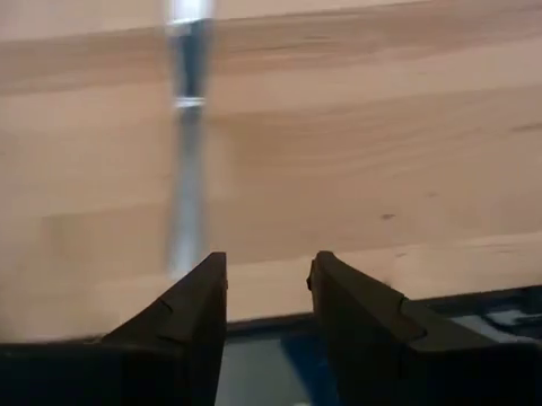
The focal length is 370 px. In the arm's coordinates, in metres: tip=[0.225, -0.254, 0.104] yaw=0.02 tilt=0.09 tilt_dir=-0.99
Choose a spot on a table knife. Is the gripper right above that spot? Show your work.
Table knife: at (189, 169)
Going straight down, the gripper lands at: (240, 162)
Gap right in the image ≈ -0.029 m
Gap up in the image ≈ -0.004 m
Image right, in the arm's axes = (cos(yaw), sin(yaw)) = (cos(0.02), sin(0.02)) = (1.000, 0.020)
Image up, in the arm's axes = (-sin(yaw), cos(yaw)) = (-0.020, 1.000)
Move = gap right · image right + gap up · image up = -0.029 · (1.000, 0.020) + (-0.004) · (-0.020, 1.000) = (-0.029, -0.005) m
New position = tip + move = (0.225, -0.254) + (-0.029, -0.005) = (0.196, -0.259) m
Distance to move = √((-0.029)² + (-0.005)²) = 0.029 m
Lined up (within 0.02 m)? 0.029 ≥ 0.02, so no
